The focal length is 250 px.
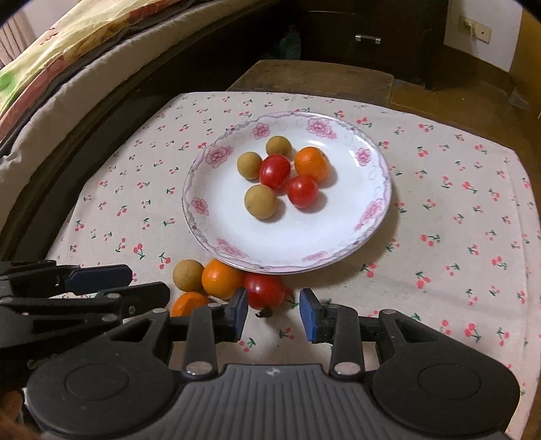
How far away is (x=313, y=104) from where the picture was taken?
0.308m

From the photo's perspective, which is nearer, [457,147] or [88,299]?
[88,299]

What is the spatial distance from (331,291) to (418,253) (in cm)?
8.6

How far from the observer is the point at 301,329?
0.185m

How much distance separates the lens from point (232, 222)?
232 millimetres

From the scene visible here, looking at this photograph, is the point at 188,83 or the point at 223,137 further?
the point at 188,83

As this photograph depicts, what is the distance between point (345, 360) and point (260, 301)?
12.2 cm

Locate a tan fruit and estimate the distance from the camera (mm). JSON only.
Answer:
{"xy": [187, 275], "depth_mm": 196}

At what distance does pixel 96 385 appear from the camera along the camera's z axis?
0.041m

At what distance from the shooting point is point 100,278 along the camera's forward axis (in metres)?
0.152

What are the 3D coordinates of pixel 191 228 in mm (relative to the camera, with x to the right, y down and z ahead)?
(-67, -6, 201)

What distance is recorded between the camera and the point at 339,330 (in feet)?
0.260

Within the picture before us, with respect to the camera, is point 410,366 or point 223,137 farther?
point 223,137

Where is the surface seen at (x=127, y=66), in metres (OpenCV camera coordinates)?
(-0.246, -0.285, 0.302)

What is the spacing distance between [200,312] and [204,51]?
583 millimetres

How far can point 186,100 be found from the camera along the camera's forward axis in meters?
0.389

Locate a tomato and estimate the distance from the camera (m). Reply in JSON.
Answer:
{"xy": [263, 287], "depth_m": 0.179}

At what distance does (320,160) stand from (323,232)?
65 mm

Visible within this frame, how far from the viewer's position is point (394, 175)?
0.780 ft
